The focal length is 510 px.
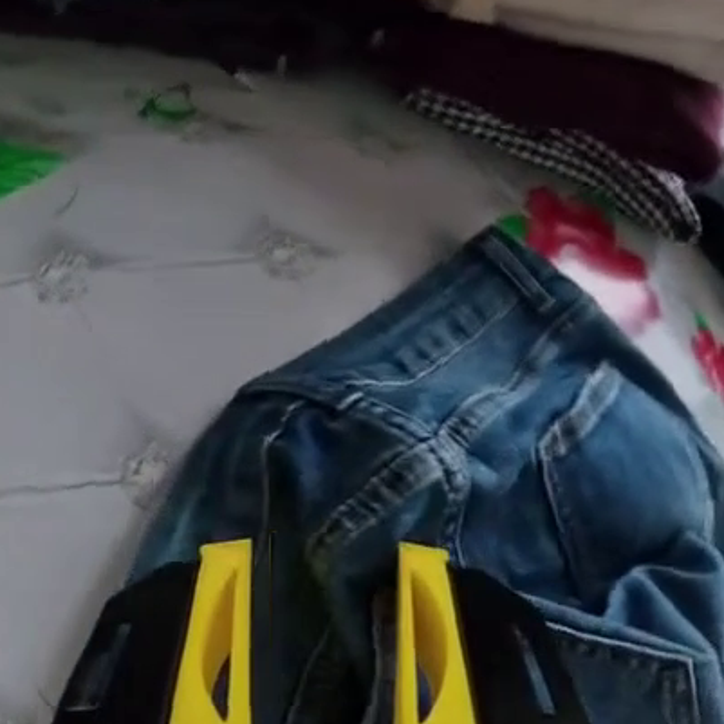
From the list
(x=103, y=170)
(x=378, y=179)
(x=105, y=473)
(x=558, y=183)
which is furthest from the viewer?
(x=558, y=183)

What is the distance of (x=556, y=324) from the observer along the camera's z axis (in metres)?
0.286

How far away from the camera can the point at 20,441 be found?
183 mm

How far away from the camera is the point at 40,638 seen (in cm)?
14.7

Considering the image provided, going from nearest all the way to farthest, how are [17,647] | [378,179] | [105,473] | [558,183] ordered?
[17,647]
[105,473]
[378,179]
[558,183]

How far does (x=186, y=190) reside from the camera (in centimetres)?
27.4

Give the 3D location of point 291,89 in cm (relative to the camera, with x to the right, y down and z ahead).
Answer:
(-4.6, -19.8, 35.2)

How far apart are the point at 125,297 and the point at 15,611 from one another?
14.7 centimetres

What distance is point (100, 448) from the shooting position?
192 mm

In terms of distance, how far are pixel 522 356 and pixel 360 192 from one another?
5.45 inches

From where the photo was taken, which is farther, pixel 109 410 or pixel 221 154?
pixel 221 154

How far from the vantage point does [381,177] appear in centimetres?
33.2

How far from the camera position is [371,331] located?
0.261m

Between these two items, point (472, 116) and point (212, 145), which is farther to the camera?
point (472, 116)

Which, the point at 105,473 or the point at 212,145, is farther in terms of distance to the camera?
the point at 212,145

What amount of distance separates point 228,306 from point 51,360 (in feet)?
0.279

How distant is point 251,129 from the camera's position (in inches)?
12.47

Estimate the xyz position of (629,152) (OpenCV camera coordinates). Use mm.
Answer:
(187, -164, 342)

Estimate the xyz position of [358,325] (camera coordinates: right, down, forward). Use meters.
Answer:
(-0.002, -0.019, 0.264)

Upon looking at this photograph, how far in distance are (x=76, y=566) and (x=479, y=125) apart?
0.389 meters

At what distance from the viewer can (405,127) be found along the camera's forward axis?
1.221 ft

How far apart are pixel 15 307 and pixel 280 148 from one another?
0.181 metres
